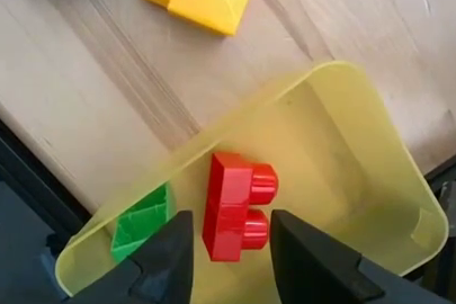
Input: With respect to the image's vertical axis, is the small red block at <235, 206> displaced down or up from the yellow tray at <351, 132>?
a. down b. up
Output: a
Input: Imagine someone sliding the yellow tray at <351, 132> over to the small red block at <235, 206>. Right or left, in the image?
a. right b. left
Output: b
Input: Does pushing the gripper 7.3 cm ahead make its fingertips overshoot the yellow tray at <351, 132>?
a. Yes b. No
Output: b
